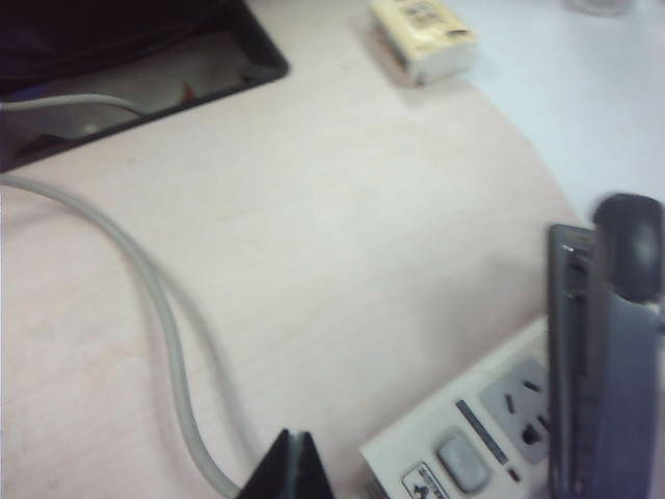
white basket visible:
False.
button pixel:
(x=463, y=464)
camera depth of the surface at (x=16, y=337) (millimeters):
254
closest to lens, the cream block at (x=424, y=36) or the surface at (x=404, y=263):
surface at (x=404, y=263)
